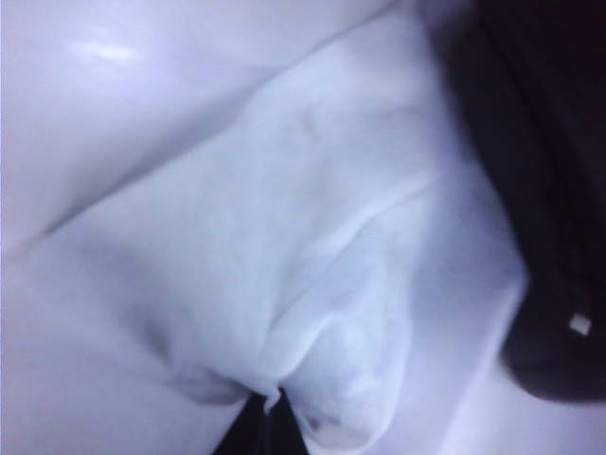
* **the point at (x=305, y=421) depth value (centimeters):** 11.2
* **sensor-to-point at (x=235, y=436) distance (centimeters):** 7.9
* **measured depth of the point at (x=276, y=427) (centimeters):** 8.2
